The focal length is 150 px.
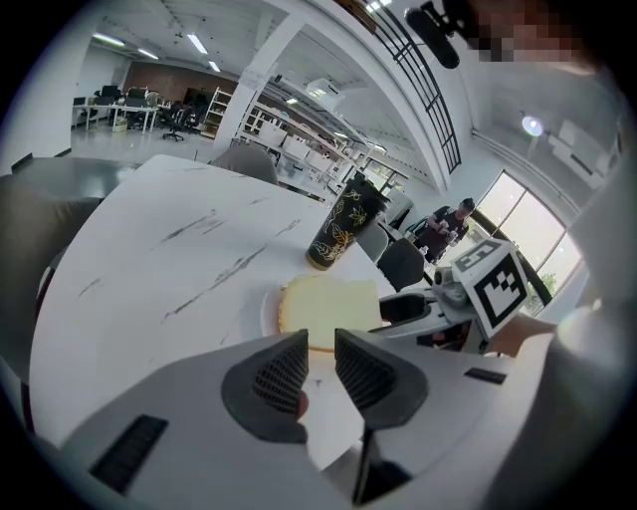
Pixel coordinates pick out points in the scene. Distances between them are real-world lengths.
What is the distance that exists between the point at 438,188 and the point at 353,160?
9.770 ft

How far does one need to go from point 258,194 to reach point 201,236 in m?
0.253

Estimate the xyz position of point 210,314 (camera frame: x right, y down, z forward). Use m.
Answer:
(-0.119, 0.063, 0.138)

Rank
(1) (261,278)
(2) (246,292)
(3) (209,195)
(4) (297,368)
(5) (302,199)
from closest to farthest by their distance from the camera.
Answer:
(4) (297,368)
(2) (246,292)
(1) (261,278)
(3) (209,195)
(5) (302,199)

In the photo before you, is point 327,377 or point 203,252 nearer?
point 327,377

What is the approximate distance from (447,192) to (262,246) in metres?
5.310

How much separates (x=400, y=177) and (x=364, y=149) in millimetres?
2743

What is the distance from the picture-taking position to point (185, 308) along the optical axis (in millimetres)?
125

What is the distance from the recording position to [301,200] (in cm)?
55.3

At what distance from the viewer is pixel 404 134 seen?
101.69 inches

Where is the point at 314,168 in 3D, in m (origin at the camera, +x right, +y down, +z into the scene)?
(-0.079, -1.368, 2.146)

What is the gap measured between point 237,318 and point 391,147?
526.7 centimetres

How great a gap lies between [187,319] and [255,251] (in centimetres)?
14.9

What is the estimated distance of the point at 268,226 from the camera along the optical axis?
32.0 cm

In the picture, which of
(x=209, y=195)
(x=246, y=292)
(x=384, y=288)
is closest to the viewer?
(x=246, y=292)

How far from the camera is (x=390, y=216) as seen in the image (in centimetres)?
440.3

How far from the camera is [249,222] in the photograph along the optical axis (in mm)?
292

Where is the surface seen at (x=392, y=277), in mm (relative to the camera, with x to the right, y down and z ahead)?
(700, 199, 1342)

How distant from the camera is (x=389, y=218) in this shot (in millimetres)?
4424

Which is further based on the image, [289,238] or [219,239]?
[289,238]

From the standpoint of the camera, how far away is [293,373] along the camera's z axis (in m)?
0.089

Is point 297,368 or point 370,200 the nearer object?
point 297,368

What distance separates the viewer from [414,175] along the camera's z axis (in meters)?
3.943
